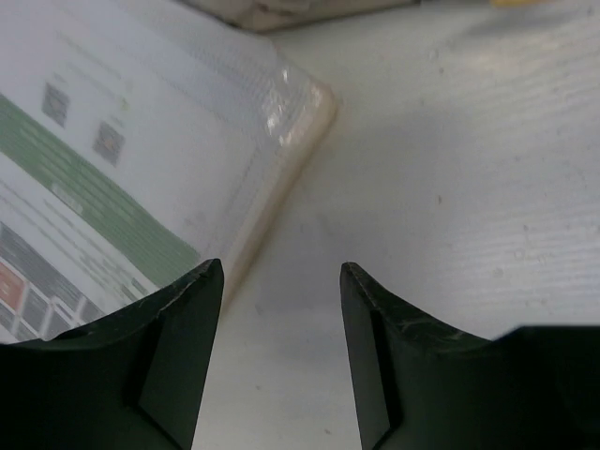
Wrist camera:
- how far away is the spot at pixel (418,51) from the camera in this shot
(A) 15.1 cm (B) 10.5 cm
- A
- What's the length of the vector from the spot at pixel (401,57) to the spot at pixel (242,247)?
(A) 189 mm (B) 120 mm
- B
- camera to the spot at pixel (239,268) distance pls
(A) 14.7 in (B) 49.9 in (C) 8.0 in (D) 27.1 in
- C
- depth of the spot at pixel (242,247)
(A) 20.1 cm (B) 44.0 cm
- A
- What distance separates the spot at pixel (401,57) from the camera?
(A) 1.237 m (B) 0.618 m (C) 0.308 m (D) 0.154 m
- D
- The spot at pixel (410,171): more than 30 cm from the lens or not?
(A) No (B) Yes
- A
